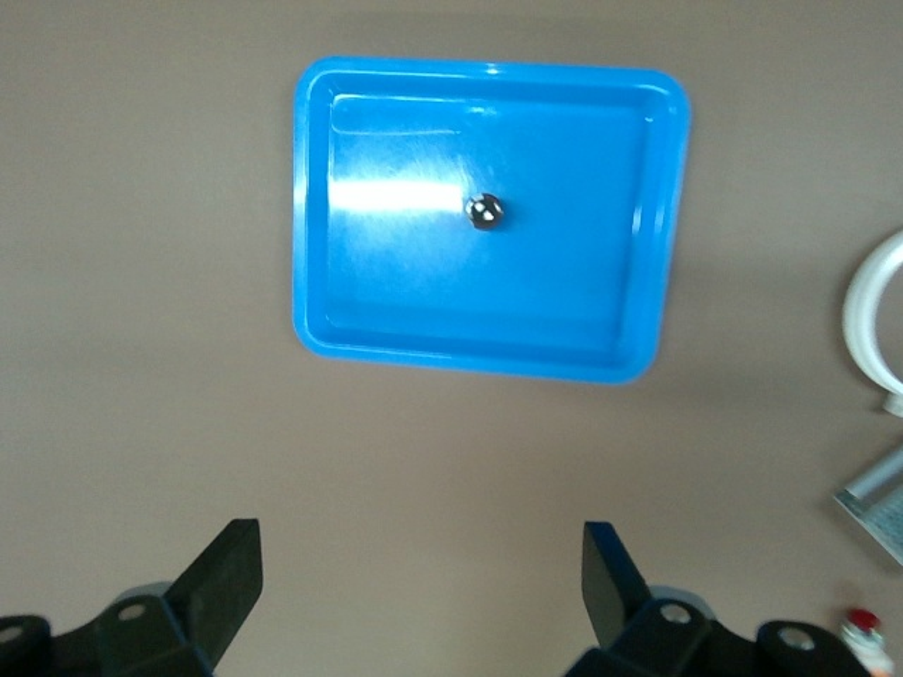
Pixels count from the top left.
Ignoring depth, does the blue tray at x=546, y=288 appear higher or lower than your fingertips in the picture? higher
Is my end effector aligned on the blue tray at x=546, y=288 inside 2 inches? no
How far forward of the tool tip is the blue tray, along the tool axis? 14.0 inches
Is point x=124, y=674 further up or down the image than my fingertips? down
